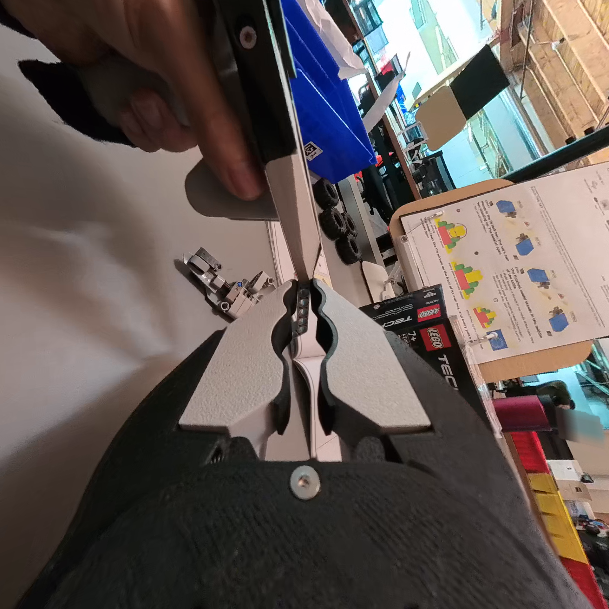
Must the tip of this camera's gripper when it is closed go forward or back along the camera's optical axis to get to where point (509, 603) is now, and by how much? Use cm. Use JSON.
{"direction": "back", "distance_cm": 11.6}

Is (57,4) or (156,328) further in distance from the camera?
(156,328)

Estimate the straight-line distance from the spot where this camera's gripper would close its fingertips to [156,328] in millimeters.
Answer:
112

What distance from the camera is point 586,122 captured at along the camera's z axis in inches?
174.83

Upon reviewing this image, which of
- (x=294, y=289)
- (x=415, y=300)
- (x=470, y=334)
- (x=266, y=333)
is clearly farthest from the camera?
(x=470, y=334)

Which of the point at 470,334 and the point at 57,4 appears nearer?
the point at 57,4

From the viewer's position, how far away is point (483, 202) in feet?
1.52

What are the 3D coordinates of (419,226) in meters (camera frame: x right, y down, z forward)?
(0.213, -0.144, 0.471)

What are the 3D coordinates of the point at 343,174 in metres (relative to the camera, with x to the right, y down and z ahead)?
(0.082, -0.275, 0.539)

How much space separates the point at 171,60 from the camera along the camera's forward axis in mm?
96

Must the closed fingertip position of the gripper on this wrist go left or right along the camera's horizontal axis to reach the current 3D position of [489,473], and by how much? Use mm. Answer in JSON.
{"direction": "right", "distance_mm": 40}

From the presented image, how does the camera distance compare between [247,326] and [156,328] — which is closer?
[247,326]

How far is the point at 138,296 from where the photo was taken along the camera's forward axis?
177mm

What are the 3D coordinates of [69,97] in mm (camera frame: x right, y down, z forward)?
(-114, -100, 124)

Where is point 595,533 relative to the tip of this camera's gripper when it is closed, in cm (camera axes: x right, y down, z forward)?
(175.6, 139.5, 138.9)

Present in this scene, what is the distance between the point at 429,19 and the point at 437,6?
28.9 cm

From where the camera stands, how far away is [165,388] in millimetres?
73

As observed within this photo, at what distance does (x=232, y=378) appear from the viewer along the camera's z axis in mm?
75

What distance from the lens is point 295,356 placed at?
0.28 meters

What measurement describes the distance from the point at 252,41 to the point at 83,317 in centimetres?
16.1

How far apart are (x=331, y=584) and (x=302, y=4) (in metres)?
0.67

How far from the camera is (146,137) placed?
135 mm

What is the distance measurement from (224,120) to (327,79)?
0.59 meters

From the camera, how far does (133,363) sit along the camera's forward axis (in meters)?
0.16

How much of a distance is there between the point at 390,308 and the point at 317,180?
29.7 cm

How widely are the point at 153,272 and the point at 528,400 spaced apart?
0.62 m

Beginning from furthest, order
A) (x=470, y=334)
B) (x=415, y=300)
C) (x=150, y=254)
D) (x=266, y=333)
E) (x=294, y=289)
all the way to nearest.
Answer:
1. (x=470, y=334)
2. (x=415, y=300)
3. (x=150, y=254)
4. (x=294, y=289)
5. (x=266, y=333)
